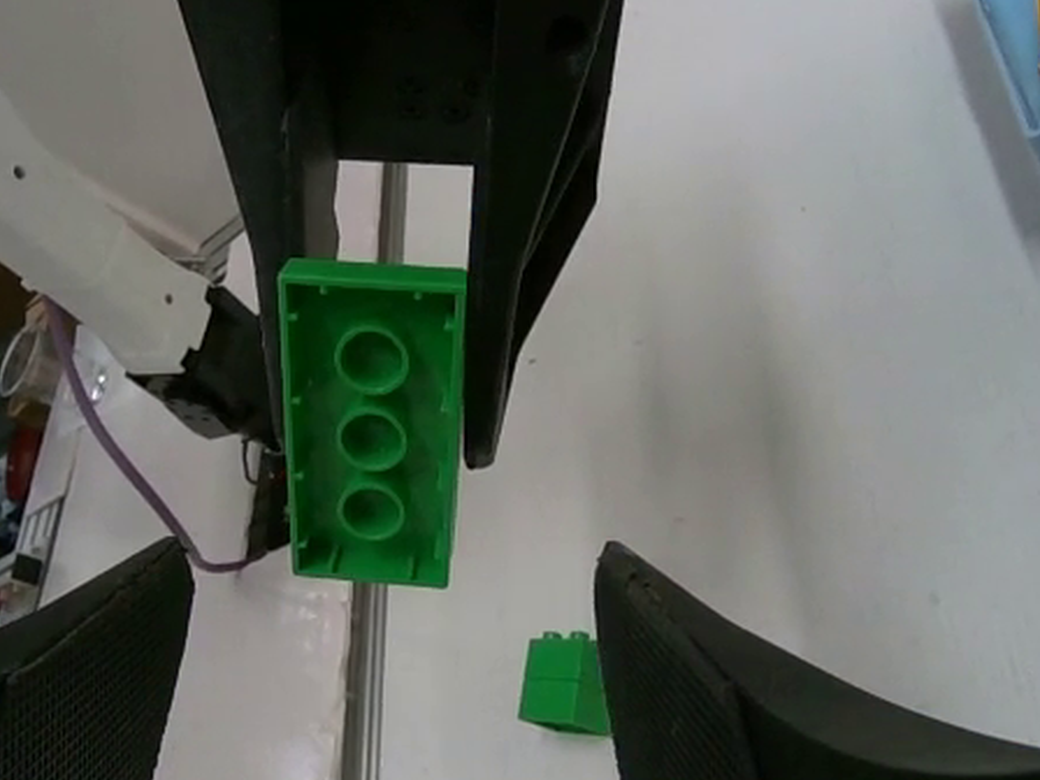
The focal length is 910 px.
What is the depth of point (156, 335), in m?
0.559
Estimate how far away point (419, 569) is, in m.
0.183
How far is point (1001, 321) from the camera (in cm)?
37.2
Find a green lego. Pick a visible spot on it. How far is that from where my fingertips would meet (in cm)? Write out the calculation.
Where the fingertips would meet: pixel (391, 558), depth ≈ 14.9 cm
Green lego: pixel (370, 333), depth ≈ 16.2 cm
Ahead = object depth - fingertip depth = 16.2 - 14.9 = 1.3 cm
Right of the fingertips ≈ -0.4 cm
Down from the fingertips ≈ -3.9 cm
Distance = sqrt(ahead^2 + right^2 + down^2) = sqrt(1.3^2 + (-0.4)^2 + (-3.9)^2) = 4.1 cm
